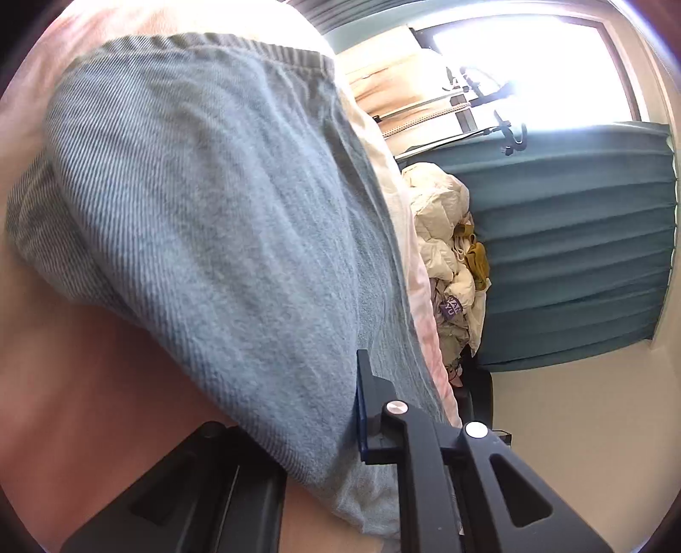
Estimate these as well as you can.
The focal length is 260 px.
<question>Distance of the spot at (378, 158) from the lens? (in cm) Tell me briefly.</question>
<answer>The range from the camera to the spot at (378, 158) is 24.5 cm.</answer>
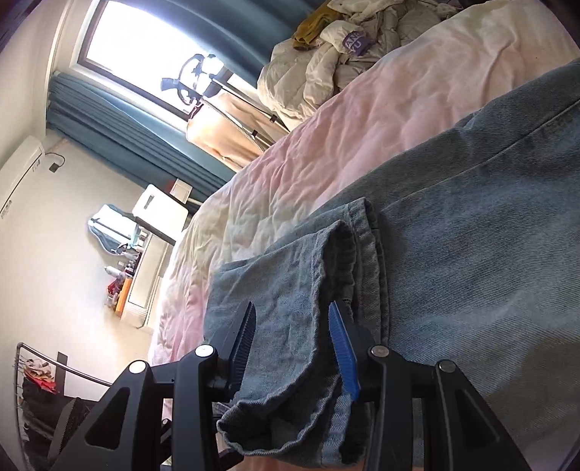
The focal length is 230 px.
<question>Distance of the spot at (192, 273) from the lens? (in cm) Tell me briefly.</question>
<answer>The range from the camera to the spot at (192, 273) is 50.8 cm.</answer>
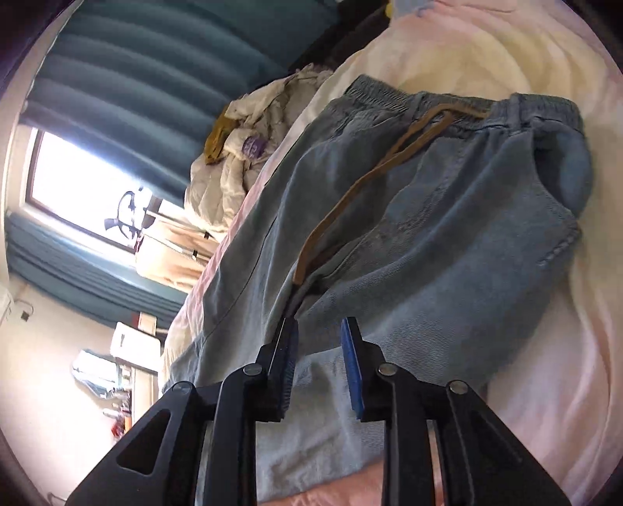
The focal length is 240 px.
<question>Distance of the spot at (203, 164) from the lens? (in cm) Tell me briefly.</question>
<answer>The range from the camera to the spot at (203, 164) is 110.7 cm.</answer>
